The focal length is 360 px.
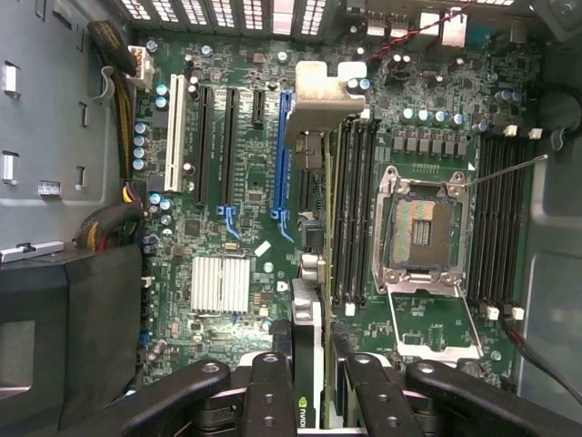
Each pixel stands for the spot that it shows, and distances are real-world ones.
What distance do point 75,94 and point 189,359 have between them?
20.5 centimetres

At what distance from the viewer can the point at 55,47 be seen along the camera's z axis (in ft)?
0.608

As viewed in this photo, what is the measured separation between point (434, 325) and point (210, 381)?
25.1 centimetres

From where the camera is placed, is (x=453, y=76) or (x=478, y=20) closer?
(x=478, y=20)

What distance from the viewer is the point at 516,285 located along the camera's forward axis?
0.974ft

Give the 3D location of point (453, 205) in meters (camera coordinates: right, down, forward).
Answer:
(0.132, -0.014, 0.289)

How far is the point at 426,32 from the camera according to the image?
257 millimetres

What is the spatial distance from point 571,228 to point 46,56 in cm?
34.8

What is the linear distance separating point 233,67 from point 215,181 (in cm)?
9.0

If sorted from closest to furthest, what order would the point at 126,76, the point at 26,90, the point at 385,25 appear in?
the point at 26,90
the point at 126,76
the point at 385,25

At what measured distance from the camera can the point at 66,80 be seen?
197 millimetres

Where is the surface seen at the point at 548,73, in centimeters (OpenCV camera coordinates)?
(20.8, -12.0, 28.5)

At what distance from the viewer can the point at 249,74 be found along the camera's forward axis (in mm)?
278

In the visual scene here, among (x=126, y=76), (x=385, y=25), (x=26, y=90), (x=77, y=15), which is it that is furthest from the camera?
(x=385, y=25)

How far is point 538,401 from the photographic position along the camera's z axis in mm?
276

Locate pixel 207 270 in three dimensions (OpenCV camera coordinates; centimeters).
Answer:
(-6.4, 3.7, 27.8)

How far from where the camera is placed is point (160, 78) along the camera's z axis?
0.274 metres

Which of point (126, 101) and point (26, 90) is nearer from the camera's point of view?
point (26, 90)

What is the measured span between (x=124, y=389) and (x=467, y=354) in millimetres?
242

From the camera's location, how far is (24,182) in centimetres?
16.8

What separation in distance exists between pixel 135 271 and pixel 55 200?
0.241ft

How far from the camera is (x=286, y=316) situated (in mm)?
287

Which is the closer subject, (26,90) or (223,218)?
(26,90)
